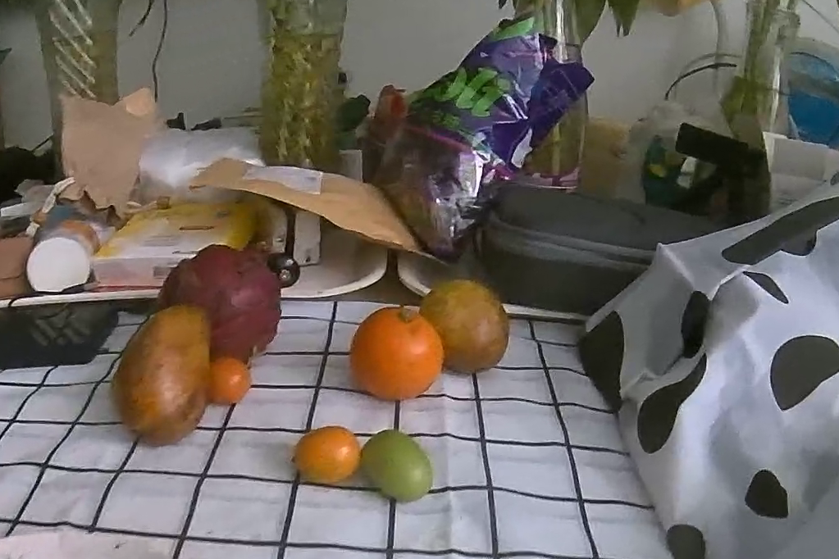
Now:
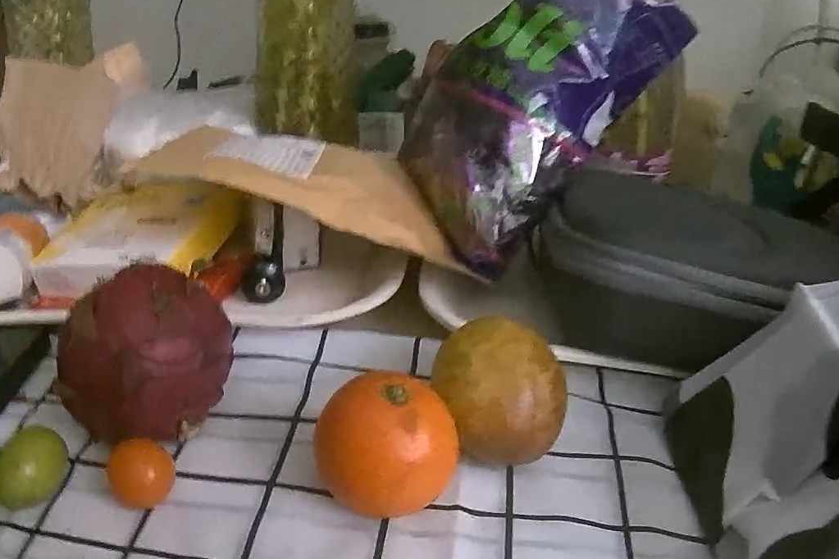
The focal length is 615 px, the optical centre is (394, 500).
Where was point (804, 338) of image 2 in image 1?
[662, 276]
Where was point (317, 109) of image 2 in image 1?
[311, 146]
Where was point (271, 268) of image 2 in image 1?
[289, 261]
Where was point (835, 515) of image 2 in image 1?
[689, 372]
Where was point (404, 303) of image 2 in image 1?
[388, 284]
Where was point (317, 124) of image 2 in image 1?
[311, 157]
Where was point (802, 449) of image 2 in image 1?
[669, 344]
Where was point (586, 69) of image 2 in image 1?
[513, 113]
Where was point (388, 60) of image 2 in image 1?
[347, 104]
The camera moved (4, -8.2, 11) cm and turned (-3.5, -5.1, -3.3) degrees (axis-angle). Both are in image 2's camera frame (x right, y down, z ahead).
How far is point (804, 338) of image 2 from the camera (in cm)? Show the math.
In image 1: (662, 276)
Lens distortion: too large to triangulate
Estimated depth ≈ 19.7 cm
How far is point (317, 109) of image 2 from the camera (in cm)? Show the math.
In image 1: (311, 146)
Lens distortion: too large to triangulate
Estimated depth ≈ 35.5 cm
